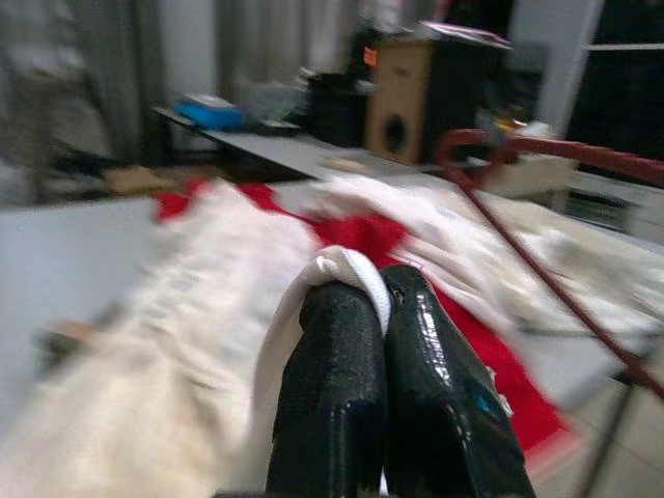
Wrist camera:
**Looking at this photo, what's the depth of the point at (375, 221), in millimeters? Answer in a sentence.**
Measured from the camera, the point at (375, 221) is 515 millimeters away.

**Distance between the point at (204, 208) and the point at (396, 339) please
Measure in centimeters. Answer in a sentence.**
distance from the point at (204, 208) to the point at (396, 339) is roughly 51.7 centimeters

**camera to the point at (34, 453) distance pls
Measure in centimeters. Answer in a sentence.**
The point at (34, 453) appears at a camera distance of 26.2 centimeters.

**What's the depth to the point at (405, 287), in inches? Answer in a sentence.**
The point at (405, 287) appears at a camera distance of 3.1 inches.

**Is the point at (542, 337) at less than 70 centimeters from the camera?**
yes

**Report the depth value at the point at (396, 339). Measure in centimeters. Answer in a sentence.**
Looking through the camera, the point at (396, 339) is about 6.9 centimeters away.

